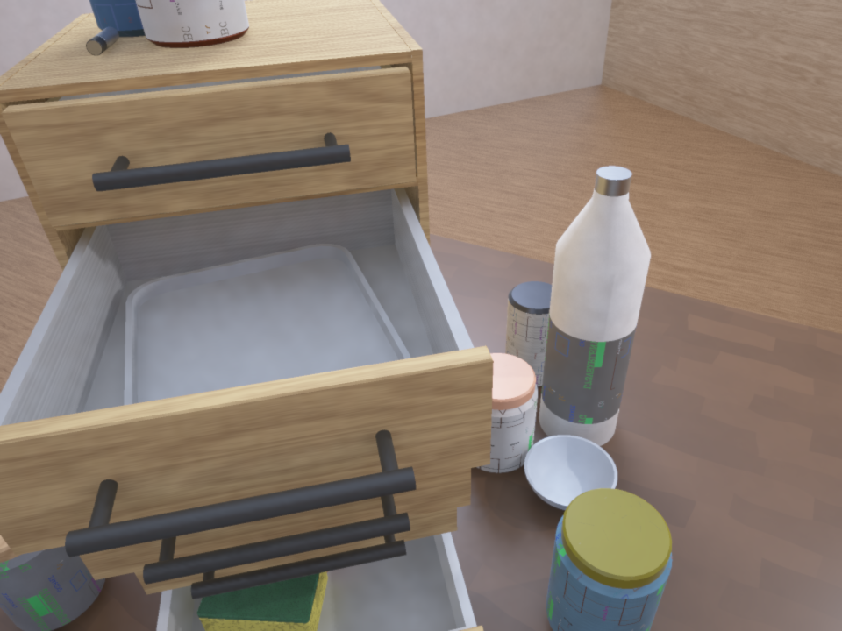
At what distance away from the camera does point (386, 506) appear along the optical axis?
374 mm

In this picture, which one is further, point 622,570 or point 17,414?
point 622,570

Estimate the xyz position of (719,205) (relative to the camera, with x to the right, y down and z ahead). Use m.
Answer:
(1.402, -0.517, 2.890)

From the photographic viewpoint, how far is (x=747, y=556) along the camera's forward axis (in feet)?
1.901

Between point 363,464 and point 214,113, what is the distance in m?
0.237

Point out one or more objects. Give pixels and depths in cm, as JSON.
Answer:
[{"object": "battery", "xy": [102, 41], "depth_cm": 42.6}, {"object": "jar", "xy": [608, 563], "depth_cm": 44.4}]

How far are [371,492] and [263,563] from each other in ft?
0.821

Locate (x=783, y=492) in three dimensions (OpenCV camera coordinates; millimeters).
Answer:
(374, 182, 635)

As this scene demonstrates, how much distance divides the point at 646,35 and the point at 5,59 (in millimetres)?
3655

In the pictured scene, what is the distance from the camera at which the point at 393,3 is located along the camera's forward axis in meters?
3.588

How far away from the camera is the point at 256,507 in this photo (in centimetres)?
27.2

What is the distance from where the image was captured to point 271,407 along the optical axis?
0.285 metres

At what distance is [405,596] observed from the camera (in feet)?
1.809

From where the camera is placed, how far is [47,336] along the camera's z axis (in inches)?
13.95

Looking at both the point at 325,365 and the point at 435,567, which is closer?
the point at 325,365

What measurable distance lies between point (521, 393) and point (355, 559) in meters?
0.245

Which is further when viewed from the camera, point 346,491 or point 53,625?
point 53,625

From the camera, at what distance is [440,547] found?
1.816ft
